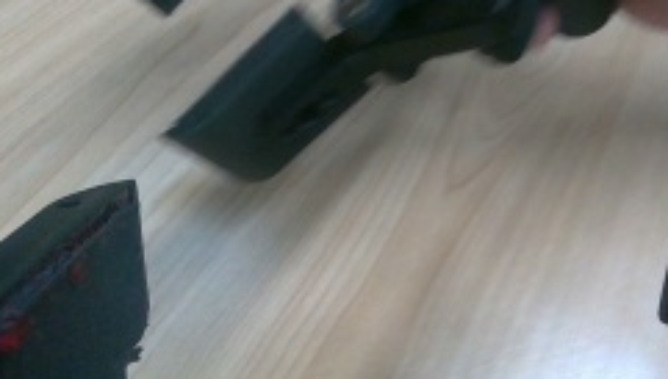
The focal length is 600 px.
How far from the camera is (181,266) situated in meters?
0.194

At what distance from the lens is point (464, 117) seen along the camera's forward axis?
24.8cm

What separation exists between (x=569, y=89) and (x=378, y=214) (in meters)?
0.116

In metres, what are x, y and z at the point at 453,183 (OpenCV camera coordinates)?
(0.045, -0.002, 0.226)

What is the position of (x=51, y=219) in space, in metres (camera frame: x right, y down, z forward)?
(-0.038, 0.004, 0.081)

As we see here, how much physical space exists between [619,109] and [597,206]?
0.059 metres

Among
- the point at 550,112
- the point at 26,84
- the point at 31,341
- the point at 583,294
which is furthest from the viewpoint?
the point at 550,112

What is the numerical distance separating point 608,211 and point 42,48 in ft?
0.760

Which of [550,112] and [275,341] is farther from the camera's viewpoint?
[550,112]

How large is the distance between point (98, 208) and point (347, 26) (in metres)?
0.055

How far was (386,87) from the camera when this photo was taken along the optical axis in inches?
10.00

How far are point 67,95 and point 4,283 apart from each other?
184mm

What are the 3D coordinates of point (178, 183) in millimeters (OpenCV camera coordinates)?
(-54, -2, 212)

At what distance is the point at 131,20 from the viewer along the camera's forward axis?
26.0cm

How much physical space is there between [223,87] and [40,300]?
0.200 ft

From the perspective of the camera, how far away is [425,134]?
9.45 inches

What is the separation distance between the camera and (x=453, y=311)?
7.66 inches

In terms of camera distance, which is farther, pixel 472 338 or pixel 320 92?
pixel 472 338

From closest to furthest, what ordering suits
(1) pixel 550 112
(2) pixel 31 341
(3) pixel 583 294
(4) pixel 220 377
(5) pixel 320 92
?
1. (2) pixel 31 341
2. (5) pixel 320 92
3. (4) pixel 220 377
4. (3) pixel 583 294
5. (1) pixel 550 112

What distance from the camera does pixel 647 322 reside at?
0.199 meters

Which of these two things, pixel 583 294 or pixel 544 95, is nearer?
pixel 583 294

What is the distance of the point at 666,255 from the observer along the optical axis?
0.712ft

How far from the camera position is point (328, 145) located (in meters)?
0.231
